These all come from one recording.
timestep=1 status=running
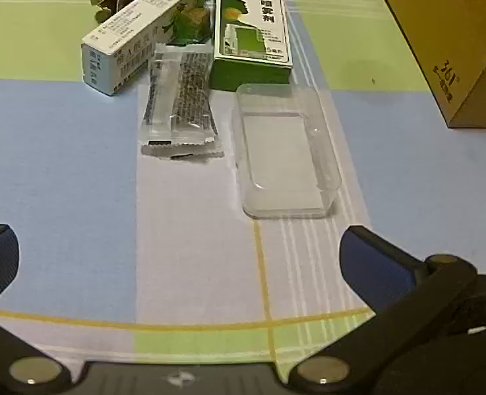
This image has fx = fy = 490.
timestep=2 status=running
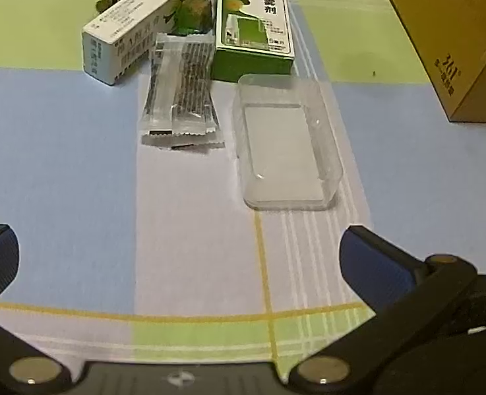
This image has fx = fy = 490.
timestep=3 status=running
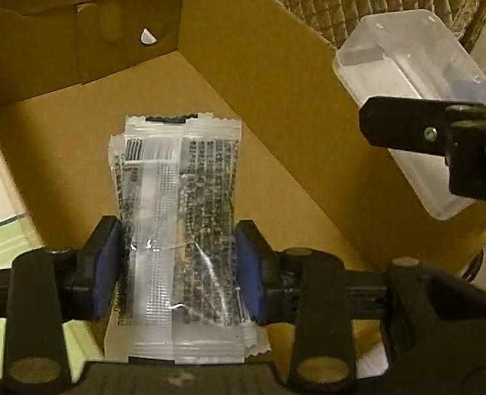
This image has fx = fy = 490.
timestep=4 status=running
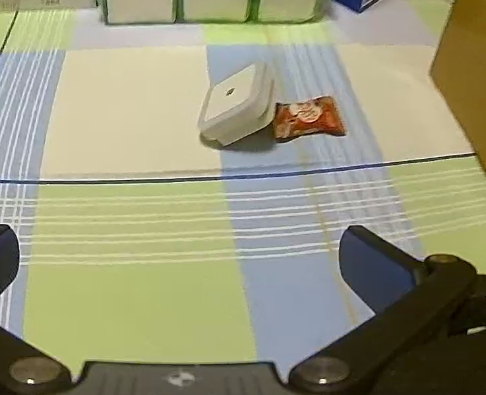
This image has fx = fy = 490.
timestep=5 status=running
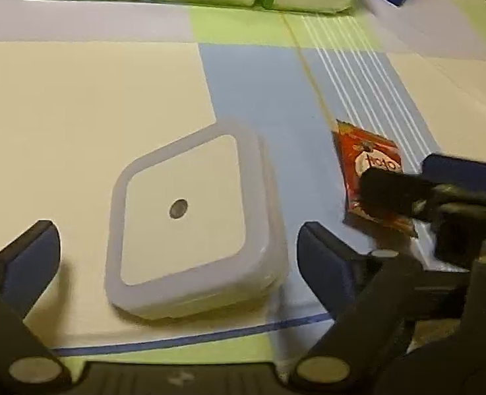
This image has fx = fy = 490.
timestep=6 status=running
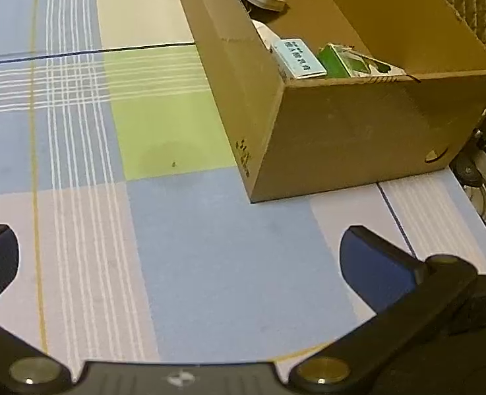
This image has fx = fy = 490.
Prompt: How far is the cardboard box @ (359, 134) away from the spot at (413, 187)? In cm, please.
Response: 11.6 cm

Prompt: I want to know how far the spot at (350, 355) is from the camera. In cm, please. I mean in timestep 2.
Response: 7.0 cm

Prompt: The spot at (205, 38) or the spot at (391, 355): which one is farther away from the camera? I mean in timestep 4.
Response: The spot at (205, 38)

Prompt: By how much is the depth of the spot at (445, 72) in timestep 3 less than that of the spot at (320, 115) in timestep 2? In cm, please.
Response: 15.9 cm

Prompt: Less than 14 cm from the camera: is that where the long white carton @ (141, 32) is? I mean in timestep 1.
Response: No

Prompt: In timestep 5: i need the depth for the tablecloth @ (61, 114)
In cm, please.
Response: 22.6 cm

